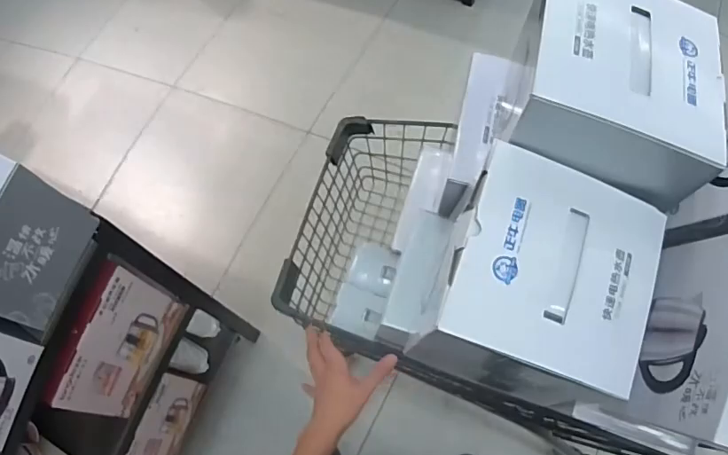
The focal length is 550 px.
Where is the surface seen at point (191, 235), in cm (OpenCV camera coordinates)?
(-57.1, 1.5, 175.6)

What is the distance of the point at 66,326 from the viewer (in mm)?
769

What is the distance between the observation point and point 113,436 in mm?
1004

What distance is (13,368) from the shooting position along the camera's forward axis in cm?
64.1

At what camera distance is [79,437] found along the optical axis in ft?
3.190

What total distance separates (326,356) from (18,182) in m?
0.455

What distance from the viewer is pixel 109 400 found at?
0.937 meters

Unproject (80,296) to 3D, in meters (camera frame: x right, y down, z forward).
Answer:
(-0.449, 0.096, 0.777)

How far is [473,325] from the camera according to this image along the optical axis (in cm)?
42.5

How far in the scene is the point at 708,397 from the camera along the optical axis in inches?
14.38

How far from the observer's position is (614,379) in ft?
1.369

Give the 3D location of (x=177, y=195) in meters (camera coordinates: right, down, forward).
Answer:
(-0.655, -0.123, 1.848)

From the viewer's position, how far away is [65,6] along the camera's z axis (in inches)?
95.59

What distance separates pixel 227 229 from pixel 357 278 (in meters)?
0.991

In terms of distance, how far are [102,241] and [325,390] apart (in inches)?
17.00
